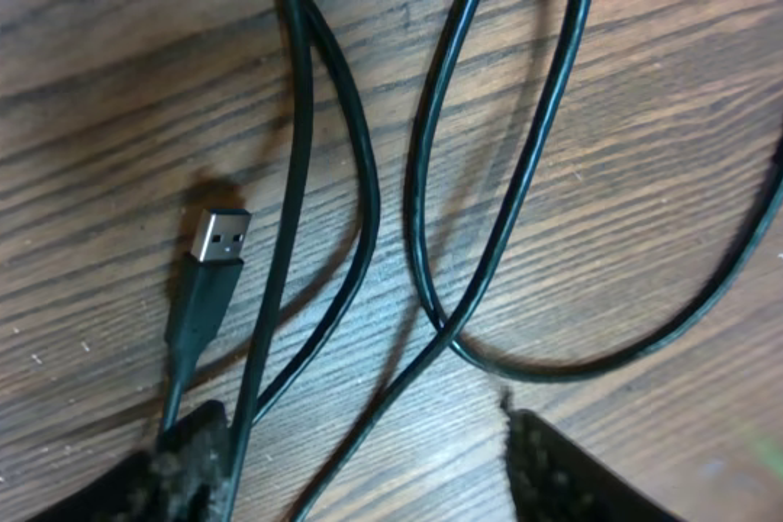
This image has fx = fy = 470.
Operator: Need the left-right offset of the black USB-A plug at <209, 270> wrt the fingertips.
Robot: left by 3.9 centimetres
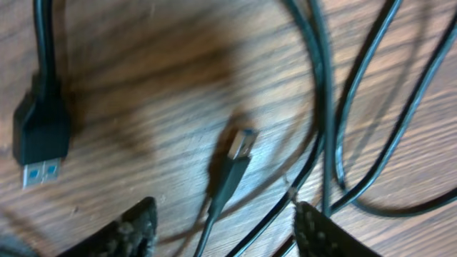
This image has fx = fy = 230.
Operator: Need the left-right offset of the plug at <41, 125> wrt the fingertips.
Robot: left by 6.8 centimetres
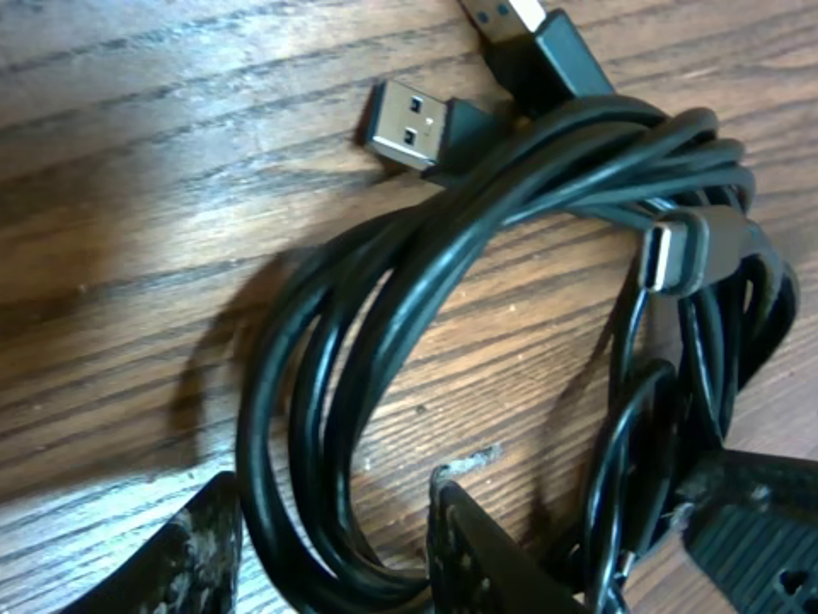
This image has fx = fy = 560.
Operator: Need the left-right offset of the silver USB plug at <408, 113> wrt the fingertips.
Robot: right by 1.2 centimetres
